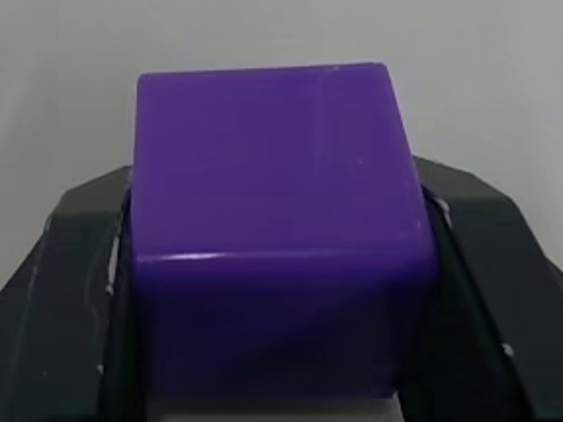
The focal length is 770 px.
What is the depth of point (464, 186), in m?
0.077
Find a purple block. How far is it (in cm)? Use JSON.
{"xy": [286, 249], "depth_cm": 7.1}
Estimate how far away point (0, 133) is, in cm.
11.9
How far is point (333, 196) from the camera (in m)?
0.074
